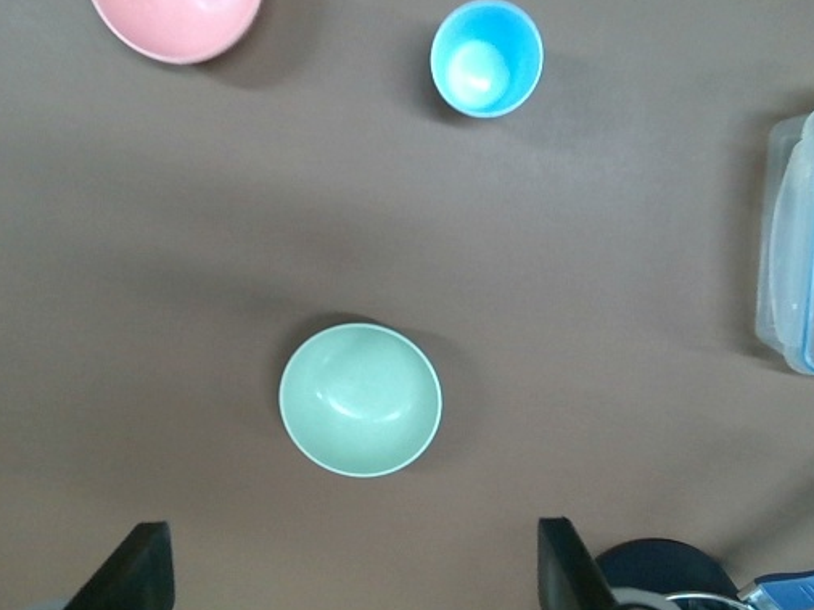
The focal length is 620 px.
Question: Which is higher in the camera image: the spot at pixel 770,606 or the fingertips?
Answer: the fingertips

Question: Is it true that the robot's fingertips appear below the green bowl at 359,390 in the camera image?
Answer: yes

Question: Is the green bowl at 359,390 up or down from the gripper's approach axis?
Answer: down

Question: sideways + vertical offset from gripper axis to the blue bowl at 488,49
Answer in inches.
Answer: right 3.4 inches, up 8.6 inches

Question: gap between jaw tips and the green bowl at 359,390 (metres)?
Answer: 0.402 metres

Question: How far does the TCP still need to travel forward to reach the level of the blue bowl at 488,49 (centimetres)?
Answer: 35.6 centimetres

